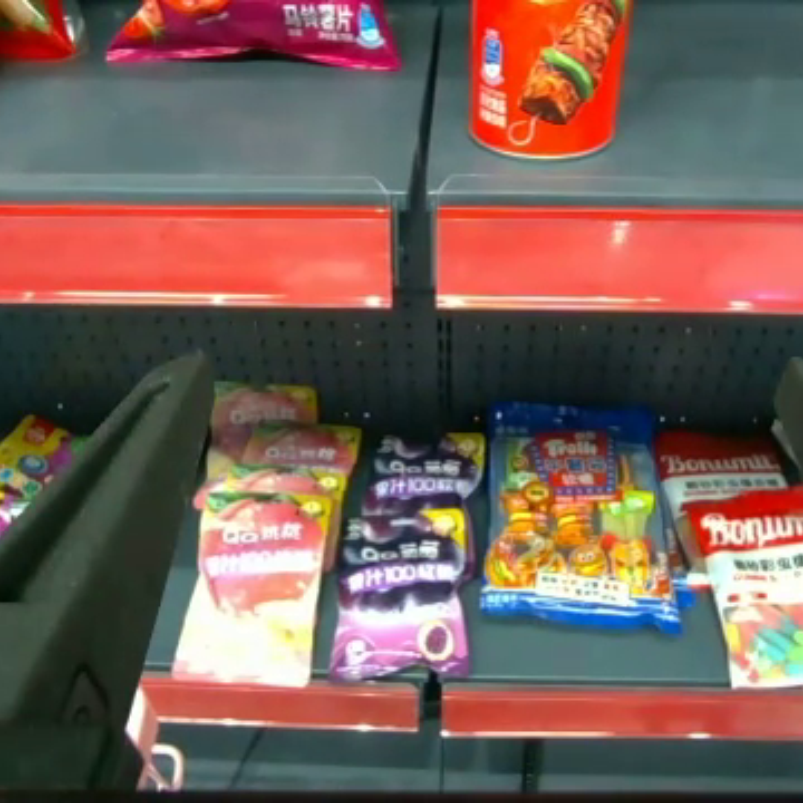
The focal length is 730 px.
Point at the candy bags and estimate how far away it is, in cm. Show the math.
Position in the image: (400, 583)
Edges: (341, 551), (475, 561)
Apparent size = √((475 − 341)² + (561 − 551)²) = 134 px
Physical size ≈ 11.7 cm
Distance from the camera = focal length × physical size ÷ apparent size = 730 × 11.7 ÷ 134 = 63.7 cm
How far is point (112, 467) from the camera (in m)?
0.094
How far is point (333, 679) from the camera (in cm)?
56.2
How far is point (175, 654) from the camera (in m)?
0.580
